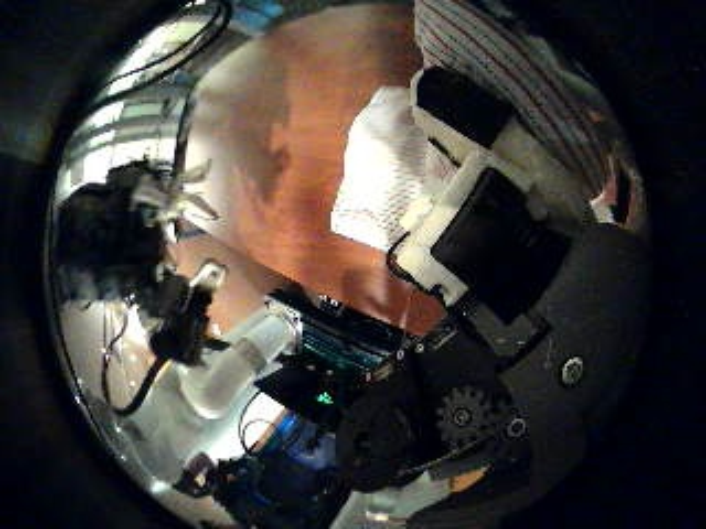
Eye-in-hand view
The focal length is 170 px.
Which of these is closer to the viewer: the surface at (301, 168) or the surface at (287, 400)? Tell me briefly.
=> I'd say the surface at (301, 168).
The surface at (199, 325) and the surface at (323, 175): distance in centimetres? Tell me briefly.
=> approx 24.6 cm
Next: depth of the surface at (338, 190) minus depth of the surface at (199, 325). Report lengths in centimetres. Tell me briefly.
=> 7.2 cm more distance.
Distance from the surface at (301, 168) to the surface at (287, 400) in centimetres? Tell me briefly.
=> Around 52.1 cm, point to point.
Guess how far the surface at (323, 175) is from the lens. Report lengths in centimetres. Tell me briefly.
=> 21.6 cm from the camera.
